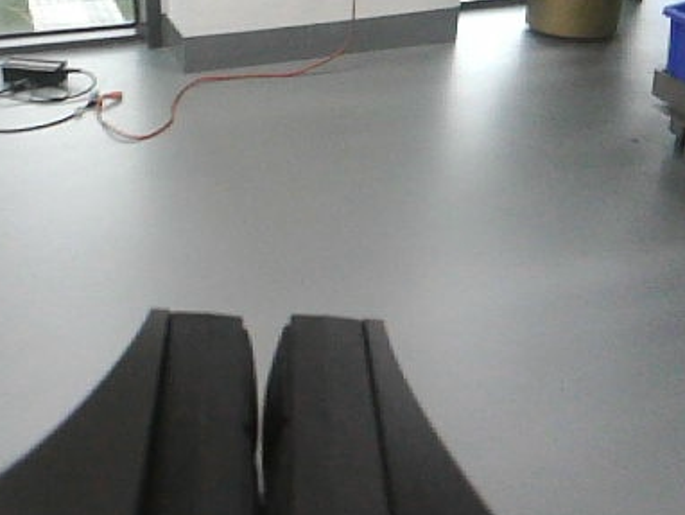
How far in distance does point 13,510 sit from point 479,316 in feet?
5.346

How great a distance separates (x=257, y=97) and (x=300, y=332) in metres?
2.363

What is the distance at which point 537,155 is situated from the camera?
7.306 ft

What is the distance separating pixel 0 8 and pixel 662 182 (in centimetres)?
193.0

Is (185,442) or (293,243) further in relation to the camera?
(293,243)

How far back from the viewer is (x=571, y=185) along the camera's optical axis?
6.907 ft

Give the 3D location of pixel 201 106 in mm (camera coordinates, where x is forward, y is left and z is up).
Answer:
(2374, 381, 410)

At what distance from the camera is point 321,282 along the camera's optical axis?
5.731 feet

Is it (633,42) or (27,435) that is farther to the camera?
(633,42)

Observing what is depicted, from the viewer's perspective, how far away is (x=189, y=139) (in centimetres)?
220.9

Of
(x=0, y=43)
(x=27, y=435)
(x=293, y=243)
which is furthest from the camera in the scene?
(x=0, y=43)

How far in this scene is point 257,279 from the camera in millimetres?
1745

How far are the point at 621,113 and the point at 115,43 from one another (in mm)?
1495

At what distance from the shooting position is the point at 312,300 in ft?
5.596

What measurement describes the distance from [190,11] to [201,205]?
31.83 inches

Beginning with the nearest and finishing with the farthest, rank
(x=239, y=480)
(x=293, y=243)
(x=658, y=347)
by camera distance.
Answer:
(x=239, y=480)
(x=658, y=347)
(x=293, y=243)

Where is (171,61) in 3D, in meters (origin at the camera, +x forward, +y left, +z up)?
(2.614, 0.515, 0.590)

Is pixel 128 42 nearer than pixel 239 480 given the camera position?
No

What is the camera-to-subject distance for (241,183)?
2.042m

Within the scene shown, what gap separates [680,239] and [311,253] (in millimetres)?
763

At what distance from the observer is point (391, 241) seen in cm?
188.2

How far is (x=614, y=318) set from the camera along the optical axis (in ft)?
5.617

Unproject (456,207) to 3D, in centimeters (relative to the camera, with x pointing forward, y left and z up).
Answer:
(200.5, -24.9, 11.2)
